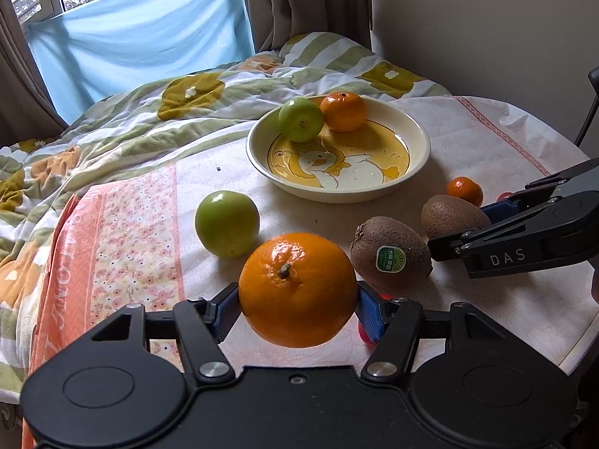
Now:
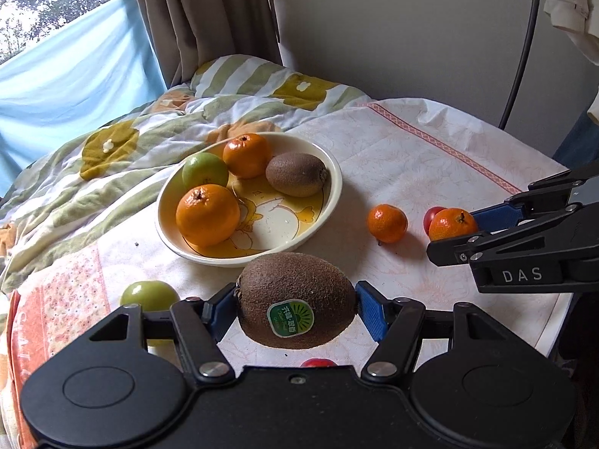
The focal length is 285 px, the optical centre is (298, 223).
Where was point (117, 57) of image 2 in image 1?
[209, 14]
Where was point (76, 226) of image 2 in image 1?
[145, 158]
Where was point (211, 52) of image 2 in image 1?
[304, 26]
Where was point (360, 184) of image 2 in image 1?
[443, 160]
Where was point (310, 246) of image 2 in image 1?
[391, 200]
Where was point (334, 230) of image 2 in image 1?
[415, 192]
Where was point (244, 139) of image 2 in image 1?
[344, 95]
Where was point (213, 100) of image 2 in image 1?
[302, 69]
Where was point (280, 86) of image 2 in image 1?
[369, 70]
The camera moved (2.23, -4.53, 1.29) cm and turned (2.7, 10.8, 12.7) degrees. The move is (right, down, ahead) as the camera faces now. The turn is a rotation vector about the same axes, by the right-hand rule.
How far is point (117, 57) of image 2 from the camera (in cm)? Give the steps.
In image 1: (209, 14)
Lens distortion: too large to triangulate
Estimated depth ≈ 101.1 cm
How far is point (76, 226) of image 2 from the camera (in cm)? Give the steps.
In image 1: (145, 158)
Lens distortion: too large to triangulate
Estimated depth ≈ 60.4 cm
